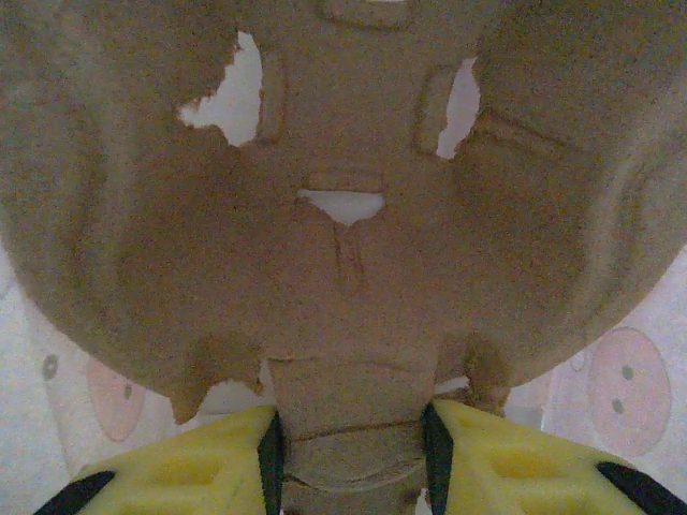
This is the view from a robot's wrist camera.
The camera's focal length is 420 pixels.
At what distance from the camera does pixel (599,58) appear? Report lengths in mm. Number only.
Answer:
70
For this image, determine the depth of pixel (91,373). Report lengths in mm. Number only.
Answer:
127
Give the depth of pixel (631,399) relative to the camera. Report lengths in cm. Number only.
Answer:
13.7
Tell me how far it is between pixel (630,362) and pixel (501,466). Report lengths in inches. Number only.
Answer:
3.5
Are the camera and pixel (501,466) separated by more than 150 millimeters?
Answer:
nope
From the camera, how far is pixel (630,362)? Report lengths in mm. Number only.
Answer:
131
